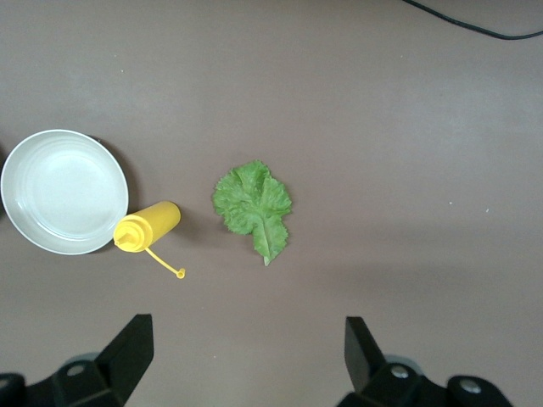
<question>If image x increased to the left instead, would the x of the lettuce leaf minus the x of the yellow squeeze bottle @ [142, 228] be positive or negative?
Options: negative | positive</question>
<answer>negative</answer>
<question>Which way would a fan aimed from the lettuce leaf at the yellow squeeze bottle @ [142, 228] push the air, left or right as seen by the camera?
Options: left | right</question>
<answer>left</answer>
